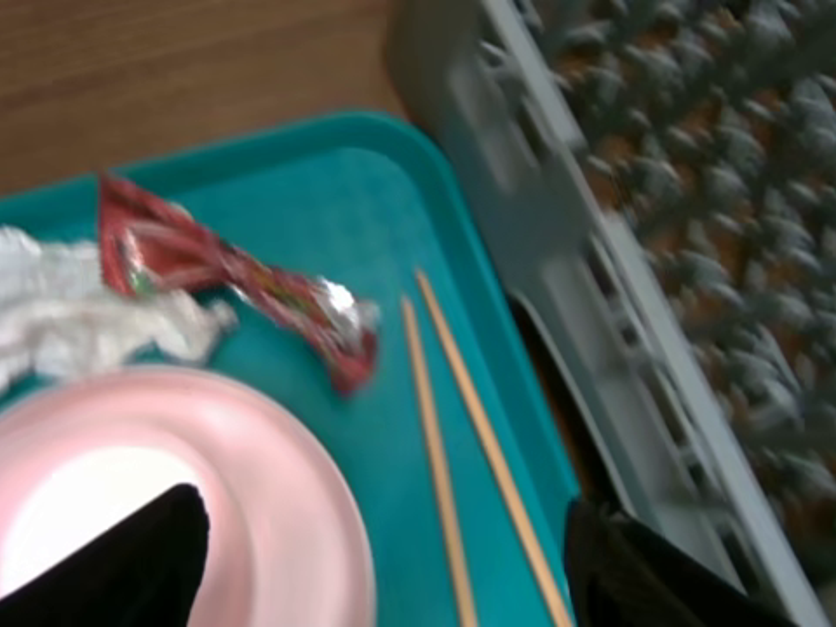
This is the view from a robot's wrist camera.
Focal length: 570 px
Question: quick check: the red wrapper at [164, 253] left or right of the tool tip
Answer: I'm going with left.

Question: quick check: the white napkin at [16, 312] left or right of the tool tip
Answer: I'm going with left.

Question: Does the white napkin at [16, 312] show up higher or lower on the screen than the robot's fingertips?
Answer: The white napkin at [16, 312] is higher in the image.

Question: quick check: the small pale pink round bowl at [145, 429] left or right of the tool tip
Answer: I'm going with left.

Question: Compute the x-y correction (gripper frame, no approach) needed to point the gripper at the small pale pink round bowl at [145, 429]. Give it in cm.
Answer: You'd move 10.3 centimeters left and 7.7 centimeters down.

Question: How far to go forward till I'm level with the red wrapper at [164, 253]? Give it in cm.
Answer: 15.8 centimeters ahead.

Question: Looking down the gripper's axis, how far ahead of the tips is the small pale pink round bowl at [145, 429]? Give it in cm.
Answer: About 12.3 centimeters.

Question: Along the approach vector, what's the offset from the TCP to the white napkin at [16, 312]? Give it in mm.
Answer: I'd say 136 millimeters.

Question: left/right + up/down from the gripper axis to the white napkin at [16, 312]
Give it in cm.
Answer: Move 15.2 centimeters left and 2.8 centimeters down.

